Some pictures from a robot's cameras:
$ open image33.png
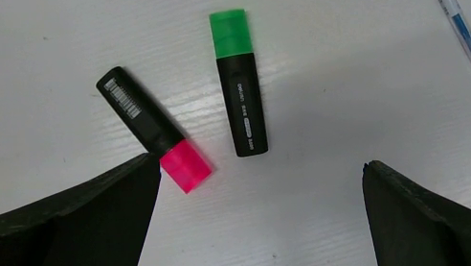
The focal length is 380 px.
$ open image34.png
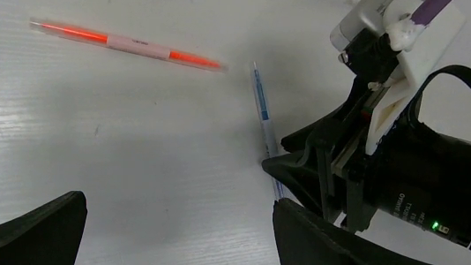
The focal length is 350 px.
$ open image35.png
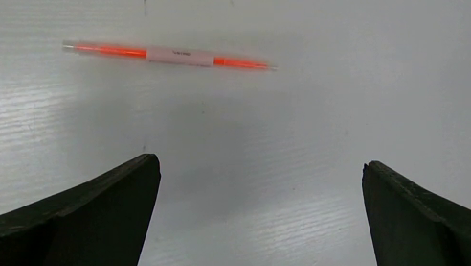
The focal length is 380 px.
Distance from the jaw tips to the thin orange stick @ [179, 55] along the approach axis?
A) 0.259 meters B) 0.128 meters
B) 0.128 meters

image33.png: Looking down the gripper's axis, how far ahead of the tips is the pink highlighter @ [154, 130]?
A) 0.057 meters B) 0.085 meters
B) 0.085 meters

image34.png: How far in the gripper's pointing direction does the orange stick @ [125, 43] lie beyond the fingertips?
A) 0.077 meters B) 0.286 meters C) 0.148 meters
C) 0.148 meters

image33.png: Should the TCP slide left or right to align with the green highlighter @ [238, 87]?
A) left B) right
A) left

